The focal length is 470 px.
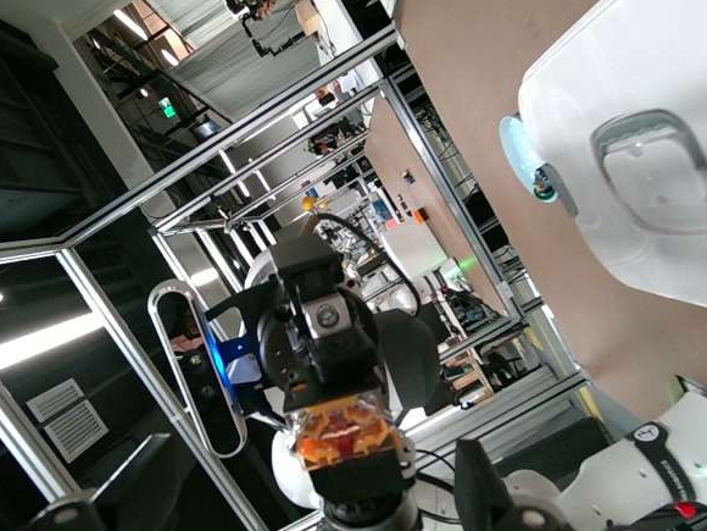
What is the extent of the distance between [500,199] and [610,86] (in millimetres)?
981

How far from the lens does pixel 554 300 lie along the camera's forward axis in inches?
52.53

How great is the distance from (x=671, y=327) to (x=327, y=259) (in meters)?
0.77

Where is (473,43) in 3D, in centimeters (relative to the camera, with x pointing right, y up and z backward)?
(22.9, 42.3, -90.6)

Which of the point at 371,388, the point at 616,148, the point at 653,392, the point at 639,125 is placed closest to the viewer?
the point at 371,388

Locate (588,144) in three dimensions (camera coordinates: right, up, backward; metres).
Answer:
(0.197, 0.101, -0.397)

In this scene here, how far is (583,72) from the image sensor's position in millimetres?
350

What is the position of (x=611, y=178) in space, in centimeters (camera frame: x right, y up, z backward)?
(21.5, 7.2, -39.3)

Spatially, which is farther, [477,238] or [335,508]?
[477,238]

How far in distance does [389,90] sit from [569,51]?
1787 millimetres

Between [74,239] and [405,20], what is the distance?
1.13m

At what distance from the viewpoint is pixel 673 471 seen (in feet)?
2.40

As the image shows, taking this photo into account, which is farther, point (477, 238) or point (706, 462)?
point (477, 238)

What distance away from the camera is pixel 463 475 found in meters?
0.13

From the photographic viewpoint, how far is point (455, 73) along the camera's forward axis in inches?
42.75

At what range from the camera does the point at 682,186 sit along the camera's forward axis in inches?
12.48

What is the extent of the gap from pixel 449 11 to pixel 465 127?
347 millimetres

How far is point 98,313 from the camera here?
1.41 m

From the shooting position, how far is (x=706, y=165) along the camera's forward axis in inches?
11.31

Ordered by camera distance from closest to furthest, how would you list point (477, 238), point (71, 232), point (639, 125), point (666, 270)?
point (639, 125) → point (666, 270) → point (71, 232) → point (477, 238)

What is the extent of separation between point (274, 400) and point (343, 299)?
13.8 centimetres

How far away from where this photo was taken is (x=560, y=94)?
0.40 m

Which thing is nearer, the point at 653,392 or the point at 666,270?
the point at 666,270
